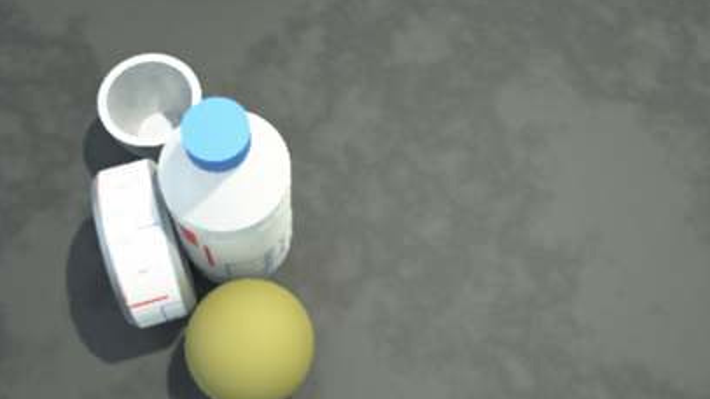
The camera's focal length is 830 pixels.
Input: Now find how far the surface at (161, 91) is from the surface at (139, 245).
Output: 0.13 m.
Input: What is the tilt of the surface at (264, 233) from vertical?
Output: 0 degrees.
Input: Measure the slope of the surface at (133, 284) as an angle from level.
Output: 44 degrees.
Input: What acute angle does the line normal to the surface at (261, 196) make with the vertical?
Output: 58 degrees.
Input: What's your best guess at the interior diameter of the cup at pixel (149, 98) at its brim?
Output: 0.05 m.
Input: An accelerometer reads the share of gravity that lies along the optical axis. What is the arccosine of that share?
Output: 21 degrees.
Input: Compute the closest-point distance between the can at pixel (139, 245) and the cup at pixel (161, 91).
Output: 0.01 m.
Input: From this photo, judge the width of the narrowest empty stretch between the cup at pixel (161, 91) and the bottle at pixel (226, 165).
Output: 0.02 m.
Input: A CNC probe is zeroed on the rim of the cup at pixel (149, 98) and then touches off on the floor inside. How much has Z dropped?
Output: 0.05 m.
